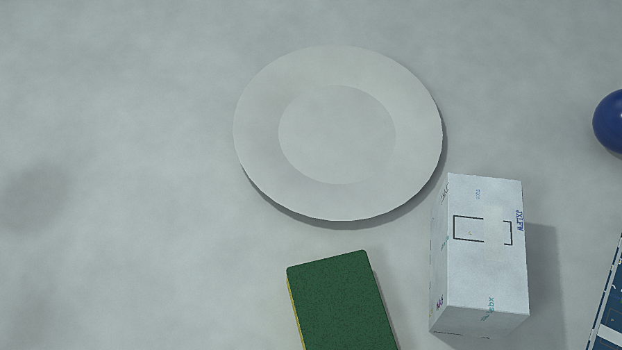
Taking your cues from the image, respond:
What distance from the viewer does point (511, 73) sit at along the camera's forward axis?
2.254ft

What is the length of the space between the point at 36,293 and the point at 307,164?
0.27 metres

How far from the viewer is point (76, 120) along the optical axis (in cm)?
64.1

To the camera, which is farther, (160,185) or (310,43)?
(310,43)

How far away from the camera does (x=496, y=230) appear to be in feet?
1.68

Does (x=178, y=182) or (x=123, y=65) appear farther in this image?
(x=123, y=65)

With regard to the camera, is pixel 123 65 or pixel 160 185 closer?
pixel 160 185

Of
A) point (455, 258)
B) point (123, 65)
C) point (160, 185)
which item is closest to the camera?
point (455, 258)

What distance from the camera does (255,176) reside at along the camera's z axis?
1.960 ft

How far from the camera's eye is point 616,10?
73.7 centimetres

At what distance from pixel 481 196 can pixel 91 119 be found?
393 mm

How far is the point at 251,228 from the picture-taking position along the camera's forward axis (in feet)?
1.93

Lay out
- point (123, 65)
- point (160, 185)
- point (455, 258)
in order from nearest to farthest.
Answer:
1. point (455, 258)
2. point (160, 185)
3. point (123, 65)

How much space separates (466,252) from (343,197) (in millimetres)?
139

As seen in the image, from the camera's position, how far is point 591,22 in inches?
28.61

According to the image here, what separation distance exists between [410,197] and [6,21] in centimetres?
49.0

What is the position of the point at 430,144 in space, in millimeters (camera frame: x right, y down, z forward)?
(119, -31, 622)

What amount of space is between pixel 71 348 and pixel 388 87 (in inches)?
15.48

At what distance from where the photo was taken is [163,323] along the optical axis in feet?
1.78

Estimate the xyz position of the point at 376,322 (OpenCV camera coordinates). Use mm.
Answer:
(54, 121, 514)

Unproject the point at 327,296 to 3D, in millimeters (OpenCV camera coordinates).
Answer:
(14, 101, 524)

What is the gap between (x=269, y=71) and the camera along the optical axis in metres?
0.66

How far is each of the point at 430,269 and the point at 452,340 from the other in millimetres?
64
